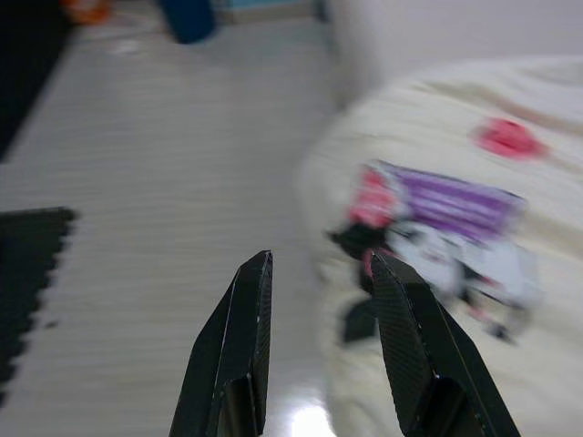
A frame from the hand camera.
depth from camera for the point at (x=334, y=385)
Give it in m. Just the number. 0.360
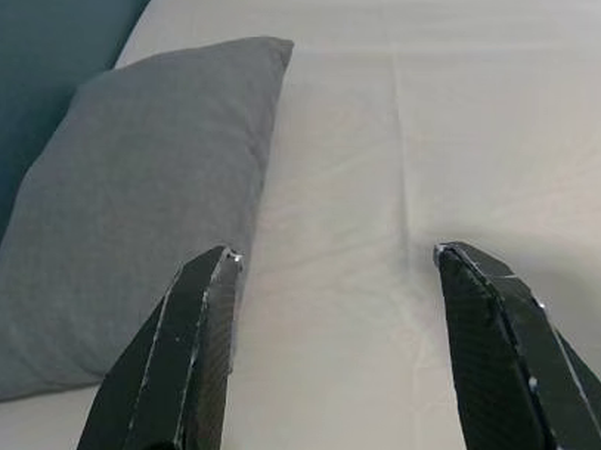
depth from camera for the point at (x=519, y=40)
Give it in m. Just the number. 0.660
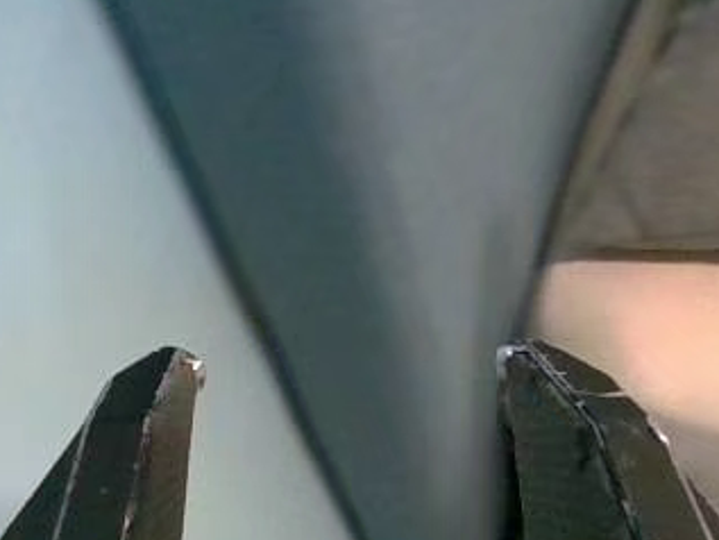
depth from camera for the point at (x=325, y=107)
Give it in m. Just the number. 0.313
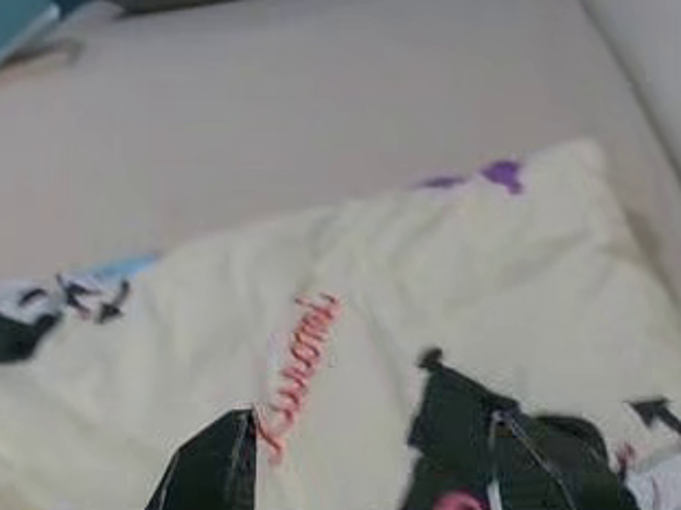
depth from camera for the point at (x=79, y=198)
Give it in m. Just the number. 0.937
